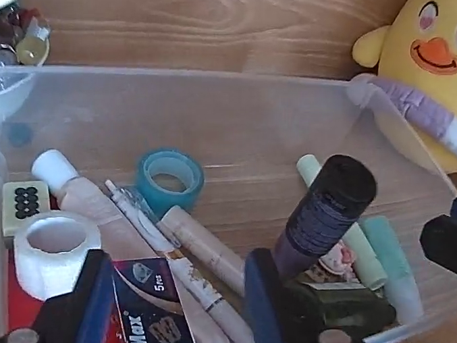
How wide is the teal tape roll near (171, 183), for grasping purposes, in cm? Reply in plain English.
To fit around the teal tape roll near (171, 183), the fingers should spread 4.2 centimeters.
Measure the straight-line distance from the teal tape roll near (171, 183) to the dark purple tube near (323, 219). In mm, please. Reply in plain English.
Measured point to point, the teal tape roll near (171, 183) and the dark purple tube near (323, 219) are 106 millimeters apart.
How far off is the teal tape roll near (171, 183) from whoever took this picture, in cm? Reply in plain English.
The teal tape roll near (171, 183) appears at a camera distance of 24.6 centimeters.
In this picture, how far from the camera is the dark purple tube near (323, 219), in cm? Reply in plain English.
Looking through the camera, the dark purple tube near (323, 219) is about 16.3 centimeters away.
